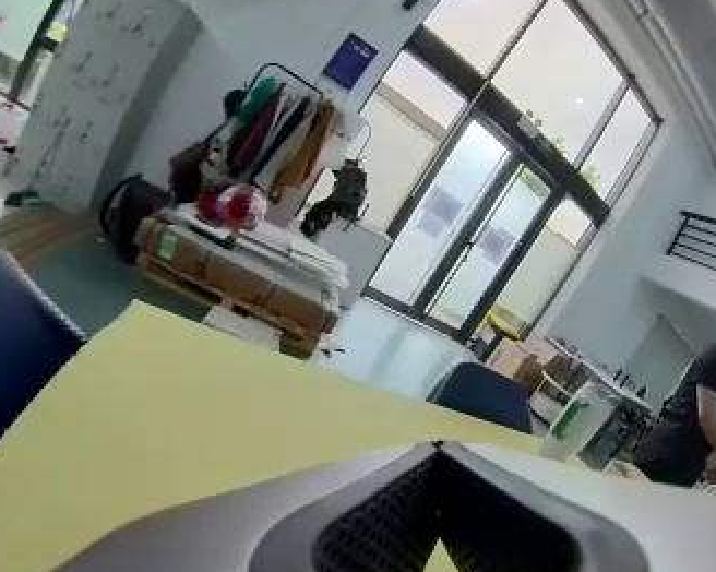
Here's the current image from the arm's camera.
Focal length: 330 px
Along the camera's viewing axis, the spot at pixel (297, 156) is 2.36 m out.
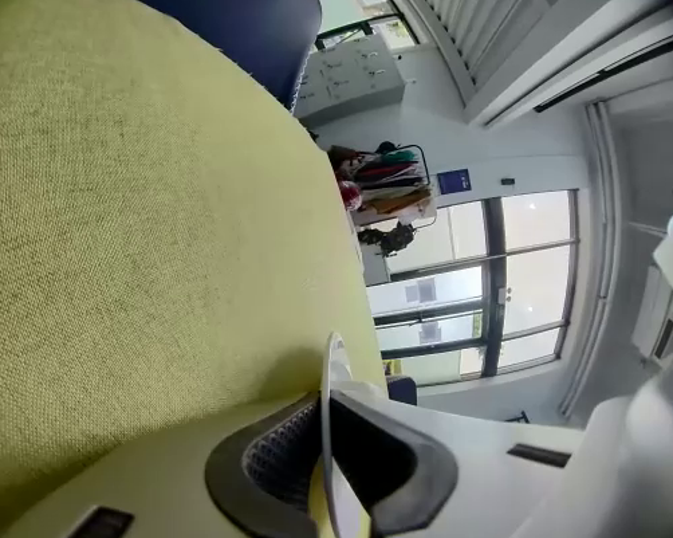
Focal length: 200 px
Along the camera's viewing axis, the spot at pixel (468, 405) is 3.39 m out.
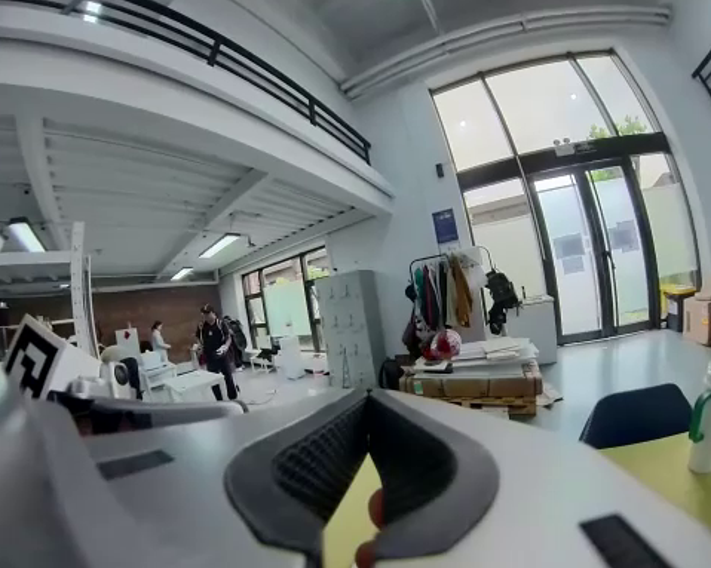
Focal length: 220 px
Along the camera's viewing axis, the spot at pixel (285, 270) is 5.10 m out.
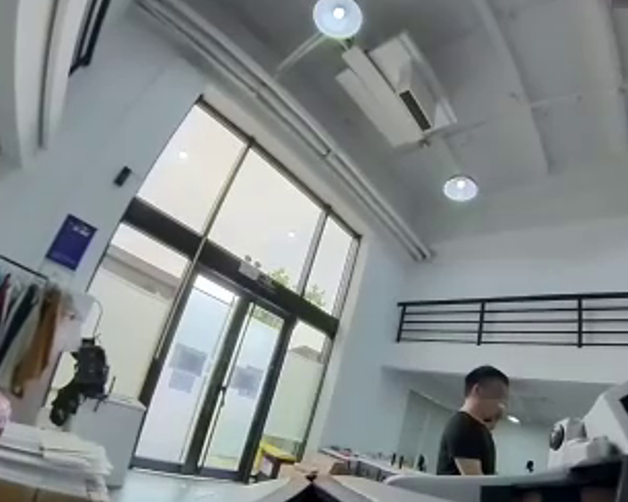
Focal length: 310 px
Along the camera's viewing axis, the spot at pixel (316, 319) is 4.65 m out.
